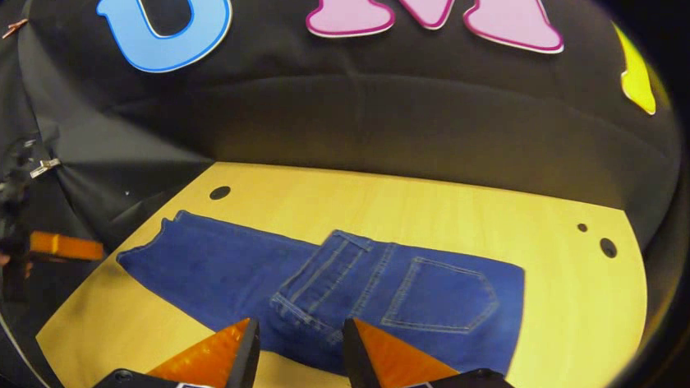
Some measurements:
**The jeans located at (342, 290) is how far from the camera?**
The jeans located at (342, 290) appears at a camera distance of 0.304 m.

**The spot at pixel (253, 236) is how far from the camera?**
The spot at pixel (253, 236) appears at a camera distance of 0.440 m.

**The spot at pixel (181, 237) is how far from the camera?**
The spot at pixel (181, 237) appears at a camera distance of 0.456 m.

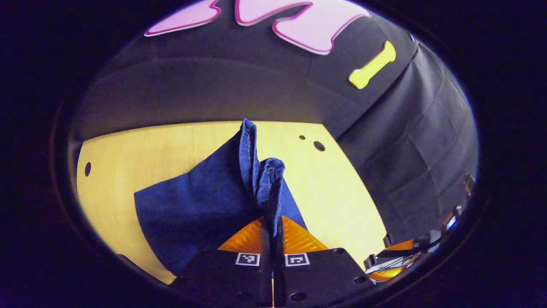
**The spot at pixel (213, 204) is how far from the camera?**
The spot at pixel (213, 204) appears at a camera distance of 0.199 m.

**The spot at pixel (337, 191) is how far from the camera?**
The spot at pixel (337, 191) appears at a camera distance of 0.393 m.

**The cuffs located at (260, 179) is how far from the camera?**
The cuffs located at (260, 179) appears at a camera distance of 0.147 m.

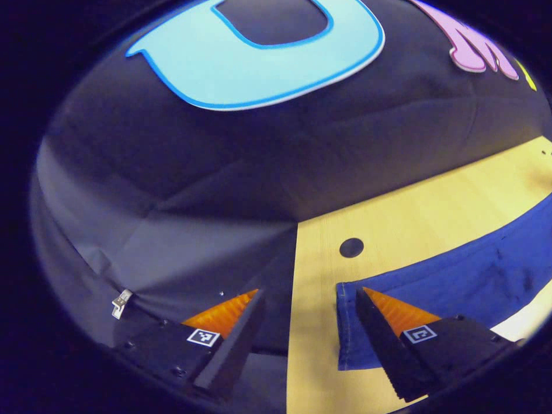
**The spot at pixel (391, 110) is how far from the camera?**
The spot at pixel (391, 110) appears at a camera distance of 0.195 m.

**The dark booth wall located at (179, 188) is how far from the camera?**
The dark booth wall located at (179, 188) appears at a camera distance of 0.311 m.

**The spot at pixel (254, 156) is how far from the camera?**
The spot at pixel (254, 156) appears at a camera distance of 0.274 m.

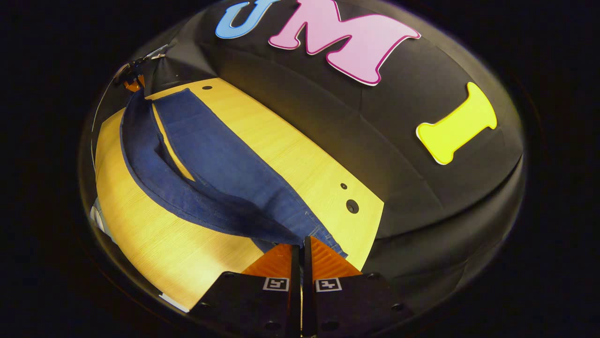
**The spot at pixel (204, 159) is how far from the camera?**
The spot at pixel (204, 159) appears at a camera distance of 0.333 m.

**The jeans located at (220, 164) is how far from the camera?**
The jeans located at (220, 164) appears at a camera distance of 0.348 m.

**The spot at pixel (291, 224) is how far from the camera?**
The spot at pixel (291, 224) appears at a camera distance of 0.338 m.

